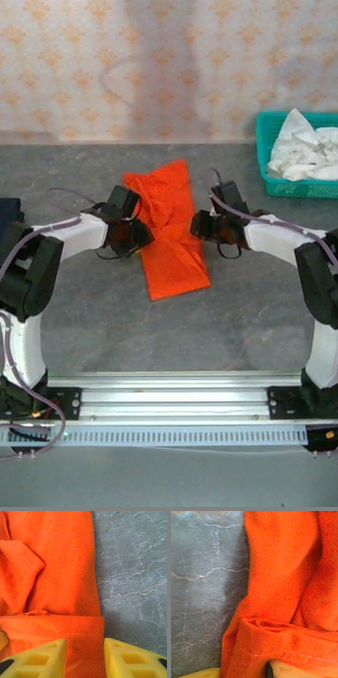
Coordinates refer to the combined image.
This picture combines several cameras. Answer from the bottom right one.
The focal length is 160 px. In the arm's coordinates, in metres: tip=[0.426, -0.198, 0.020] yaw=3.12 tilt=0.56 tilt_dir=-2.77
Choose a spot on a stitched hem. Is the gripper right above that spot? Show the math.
Stitched hem: at (309, 654)
Spot straight below the gripper: (243, 669)
Gap right in the picture ≈ 0.034 m
Gap up in the picture ≈ 0.009 m
Picture right, in the arm's axes = (cos(yaw), sin(yaw)) = (cos(3.12), sin(3.12)) = (-1.000, 0.022)
Picture up, in the arm's axes = (-sin(yaw), cos(yaw)) = (-0.022, -1.000)
Move = gap right × picture right + gap up × picture up = 0.034 × (-1.000, 0.022) + 0.009 × (-0.022, -1.000) = (-0.034, -0.008) m
New position = tip + move = (0.426, -0.198) + (-0.034, -0.008) = (0.392, -0.206) m
Length of the move = √((-0.034)² + (-0.008)²) = 0.035 m
Lined up (within 0.02 m)? 0.035 ≥ 0.02, so no
